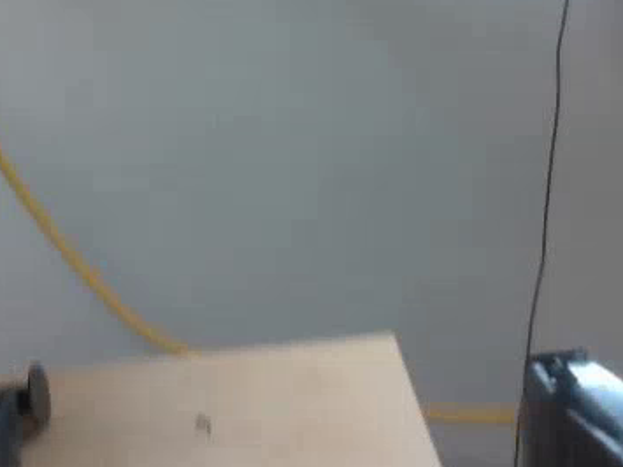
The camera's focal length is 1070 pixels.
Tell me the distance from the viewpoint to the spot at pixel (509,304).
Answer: about 4.8 feet
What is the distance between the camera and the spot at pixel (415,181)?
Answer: about 4.5 feet
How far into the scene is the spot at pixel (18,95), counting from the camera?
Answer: about 4.2 feet
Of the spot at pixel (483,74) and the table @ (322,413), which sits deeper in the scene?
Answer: the spot at pixel (483,74)
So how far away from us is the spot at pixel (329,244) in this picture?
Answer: about 4.6 feet
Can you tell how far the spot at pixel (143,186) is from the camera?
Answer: about 4.4 feet
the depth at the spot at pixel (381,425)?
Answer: about 2.5 feet
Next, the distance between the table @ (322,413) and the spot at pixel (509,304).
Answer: about 2.4 feet
